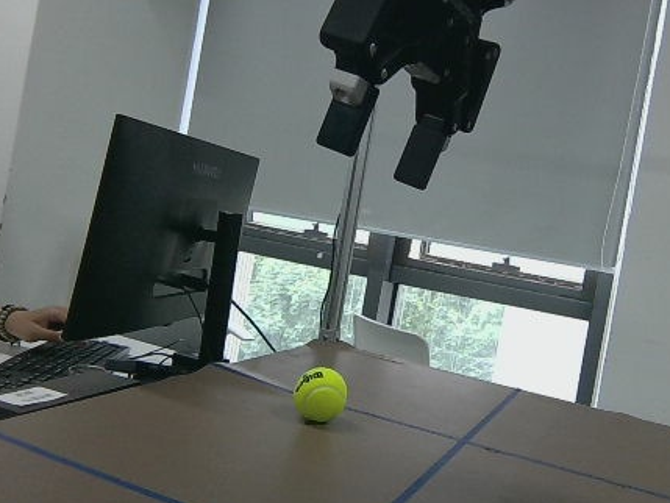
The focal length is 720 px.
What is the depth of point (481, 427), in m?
1.02
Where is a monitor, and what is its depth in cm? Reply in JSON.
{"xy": [161, 247], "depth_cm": 114.5}
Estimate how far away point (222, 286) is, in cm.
120.1
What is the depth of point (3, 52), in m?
2.06
